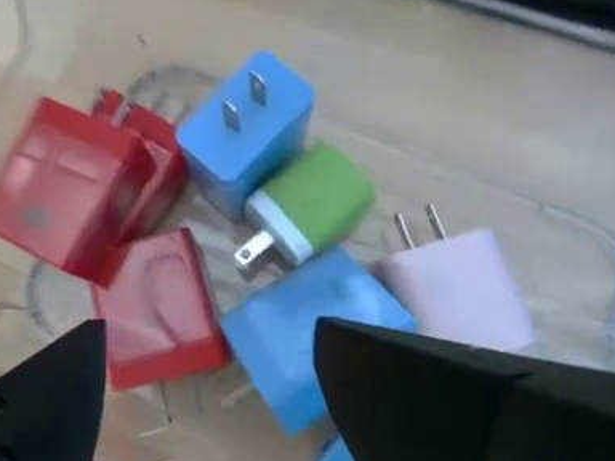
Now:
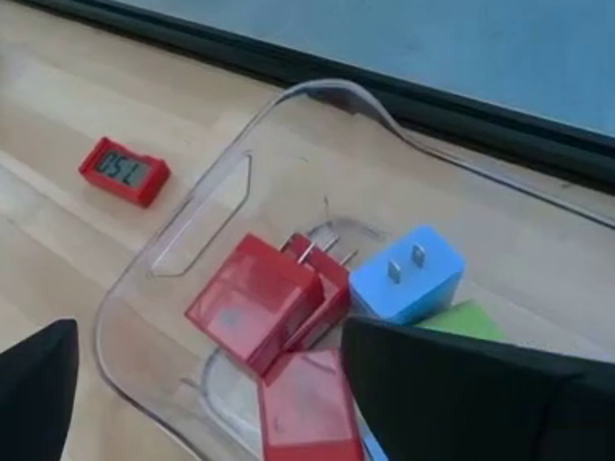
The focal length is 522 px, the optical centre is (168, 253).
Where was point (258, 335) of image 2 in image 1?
[75, 230]
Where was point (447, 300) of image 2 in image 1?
[299, 142]
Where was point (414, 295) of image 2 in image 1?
[259, 143]
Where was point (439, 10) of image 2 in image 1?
out of view
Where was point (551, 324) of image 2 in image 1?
[409, 154]
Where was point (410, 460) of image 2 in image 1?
on the gripper
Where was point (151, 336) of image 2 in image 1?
out of view
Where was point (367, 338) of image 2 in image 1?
on the gripper
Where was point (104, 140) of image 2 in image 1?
out of view
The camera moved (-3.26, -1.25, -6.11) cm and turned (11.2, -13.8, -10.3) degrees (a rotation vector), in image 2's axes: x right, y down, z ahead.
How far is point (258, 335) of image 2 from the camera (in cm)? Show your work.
In image 1: (75, 230)
Lens distortion: small
Corrected for the turn = (75, 230) rotated by (-11.2, 13.8, 10.3) degrees = (198, 327)
Shift in x = 198 − 258 = -60 px
Pixels from centre = 198 − 168 = 30 px
Depth = (focal length × move right − pixels from centre × move ahead) ÷ shift = (522 × (-3.26) − 30 × (-6.11)) ÷ (-60) = (-1701.72 − (-183.3)) ÷ (-60) = -1518.42 ÷ (-60) = 25.3 cm
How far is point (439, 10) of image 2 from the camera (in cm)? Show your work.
In image 1: out of view, so can't triangulate
Depth by eye ≈ 139.0 cm
